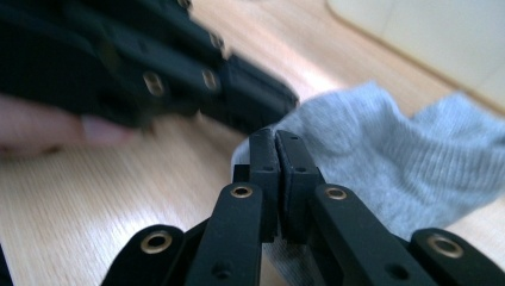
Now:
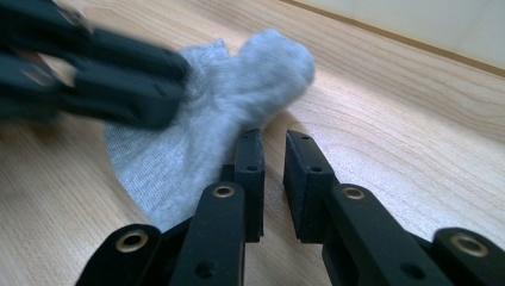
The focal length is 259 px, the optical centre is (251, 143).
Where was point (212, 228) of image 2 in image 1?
on the gripper
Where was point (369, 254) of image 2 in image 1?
on the gripper
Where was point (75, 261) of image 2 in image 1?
out of view
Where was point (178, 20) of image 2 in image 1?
[260, 46]
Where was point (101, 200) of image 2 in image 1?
hidden
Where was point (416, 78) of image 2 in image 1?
out of view
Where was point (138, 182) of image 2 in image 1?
hidden
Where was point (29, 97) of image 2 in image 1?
on the gripper
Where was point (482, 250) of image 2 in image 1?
on the gripper
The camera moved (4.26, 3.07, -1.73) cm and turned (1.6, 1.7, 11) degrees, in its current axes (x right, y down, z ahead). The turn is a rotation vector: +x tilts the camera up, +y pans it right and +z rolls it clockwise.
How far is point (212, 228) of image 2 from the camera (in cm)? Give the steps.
Same point in image 1: it moves with the camera, so can't triangulate
Depth by eye ≈ 5.5 cm
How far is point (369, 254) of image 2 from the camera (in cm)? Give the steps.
Same point in image 1: it moves with the camera, so can't triangulate
Depth by eye ≈ 5.0 cm
